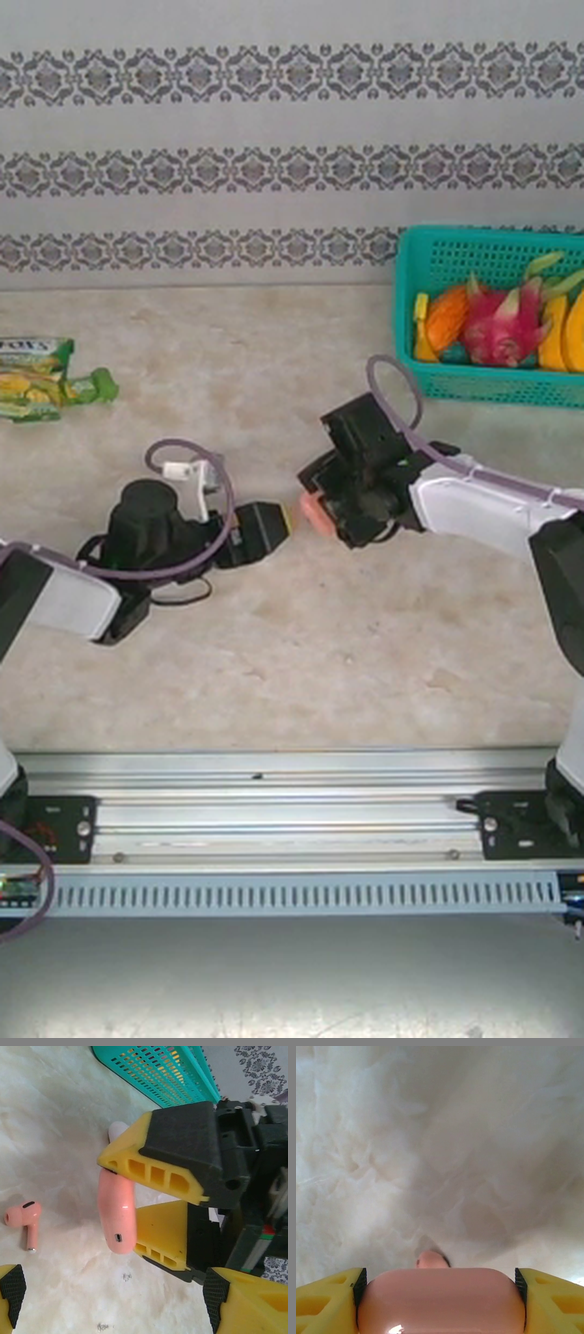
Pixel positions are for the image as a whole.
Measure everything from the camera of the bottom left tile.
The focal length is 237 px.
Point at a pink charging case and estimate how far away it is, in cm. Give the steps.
Location: (116, 1214)
Edge pixels: (98, 1211), (135, 1209)
Span in pixels = sqrt((135 - 98)^2 + (1211 - 1209)^2) = 37 px
Physical span ≈ 2.1 cm
Depth = focal length * physical span / span in pixels = 237 * 2.1 / 37 = 13.5 cm
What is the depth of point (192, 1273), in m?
0.156
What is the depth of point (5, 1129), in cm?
16.7
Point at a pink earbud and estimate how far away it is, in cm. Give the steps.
Location: (27, 1223)
Edge pixels: (5, 1223), (37, 1226)
Span in pixels = sqrt((37 - 5)^2 + (1226 - 1223)^2) = 32 px
Physical span ≈ 2.0 cm
Depth = focal length * physical span / span in pixels = 237 * 2.0 / 32 = 14.8 cm
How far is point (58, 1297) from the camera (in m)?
0.156
